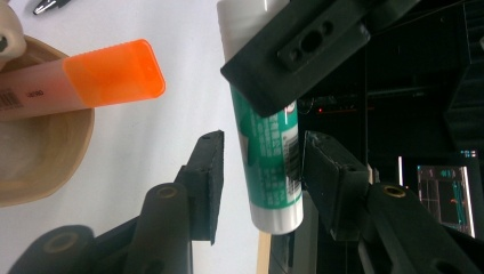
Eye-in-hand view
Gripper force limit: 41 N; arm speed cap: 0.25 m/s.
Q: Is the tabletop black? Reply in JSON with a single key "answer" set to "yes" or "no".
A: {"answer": "no"}
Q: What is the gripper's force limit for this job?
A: The gripper's force limit is 41 N.
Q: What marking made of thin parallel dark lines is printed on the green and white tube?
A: It has a barcode printed on it.
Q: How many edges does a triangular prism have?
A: A triangular prism has nine edges.
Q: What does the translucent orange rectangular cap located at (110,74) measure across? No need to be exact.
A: 2 cm.
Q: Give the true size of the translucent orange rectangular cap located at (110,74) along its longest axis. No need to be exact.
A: 4 cm.
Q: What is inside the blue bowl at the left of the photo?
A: The bowl is tan, not blue; it holds an orange-capped bottle.
